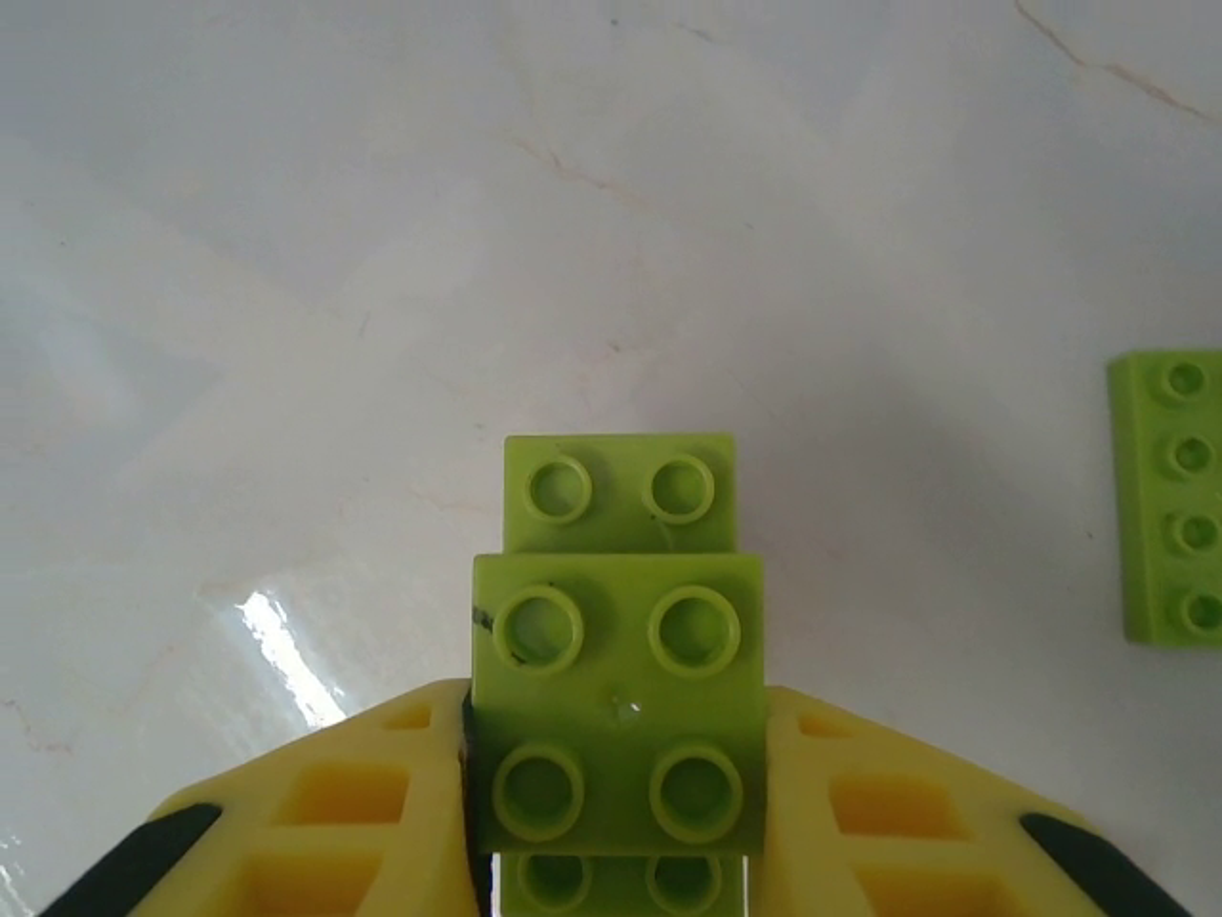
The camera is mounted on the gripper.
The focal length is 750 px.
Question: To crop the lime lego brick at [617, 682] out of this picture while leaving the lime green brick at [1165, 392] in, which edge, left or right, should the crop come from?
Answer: left

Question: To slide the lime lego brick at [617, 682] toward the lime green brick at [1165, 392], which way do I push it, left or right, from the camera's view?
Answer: right

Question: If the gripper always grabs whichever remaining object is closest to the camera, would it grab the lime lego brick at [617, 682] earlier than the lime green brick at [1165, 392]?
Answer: yes

